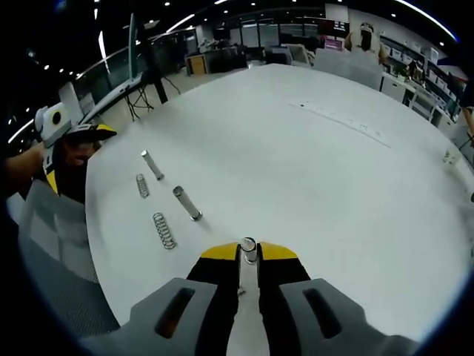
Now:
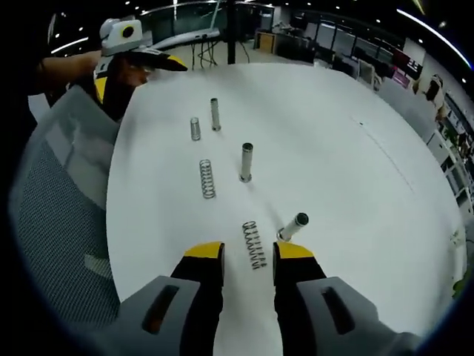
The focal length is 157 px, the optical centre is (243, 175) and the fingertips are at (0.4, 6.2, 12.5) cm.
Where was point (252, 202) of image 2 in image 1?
[210, 238]
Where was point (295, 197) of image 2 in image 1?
[254, 215]
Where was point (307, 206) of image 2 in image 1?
[268, 219]
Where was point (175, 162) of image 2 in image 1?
[135, 224]
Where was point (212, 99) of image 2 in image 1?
[143, 155]
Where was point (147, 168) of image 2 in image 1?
[116, 238]
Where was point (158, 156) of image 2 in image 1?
[121, 224]
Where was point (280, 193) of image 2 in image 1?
[234, 218]
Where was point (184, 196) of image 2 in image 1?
[151, 253]
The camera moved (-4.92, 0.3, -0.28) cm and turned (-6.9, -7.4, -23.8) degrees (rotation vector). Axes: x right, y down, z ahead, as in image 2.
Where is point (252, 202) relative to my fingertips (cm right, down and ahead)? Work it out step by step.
In image 1: (210, 238)
Lens distortion: too large to triangulate
Estimated depth ≈ 18.6 cm
Right of the camera = (x - centre x) * depth / focal length = (252 - 243) * 18.6 / 157 = 1.1 cm
Down from the camera = (y - centre y) * depth / focal length = (202 - 175) * 18.6 / 157 = 3.2 cm
Offset = (right, down, depth) - fingertips = (1.1, 3.2, 18.6) - (0.4, 6.2, 12.5) = (0.7, -3.0, 6.1) cm
Between the fingers? no
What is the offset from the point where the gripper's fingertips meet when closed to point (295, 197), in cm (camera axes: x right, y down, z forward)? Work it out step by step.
In image 1: (254, 215)
Lens distortion: too large to triangulate
Estimated depth ≈ 19.2 cm
Right of the camera ≈ 6.7 cm
Down from the camera ≈ 2.8 cm
Offset = (right, down, depth) - fingertips = (6.7, 2.8, 19.2) - (0.4, 6.2, 12.5) = (6.3, -3.4, 6.7) cm
Between the fingers? no
